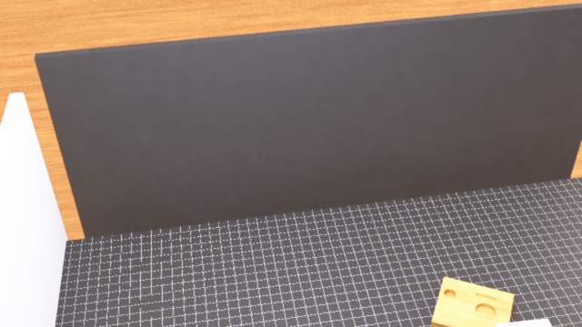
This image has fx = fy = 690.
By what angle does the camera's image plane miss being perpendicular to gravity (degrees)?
52
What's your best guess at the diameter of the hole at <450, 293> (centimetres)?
2
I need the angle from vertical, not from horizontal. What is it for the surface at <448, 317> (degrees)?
90
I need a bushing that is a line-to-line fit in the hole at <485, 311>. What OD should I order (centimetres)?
3
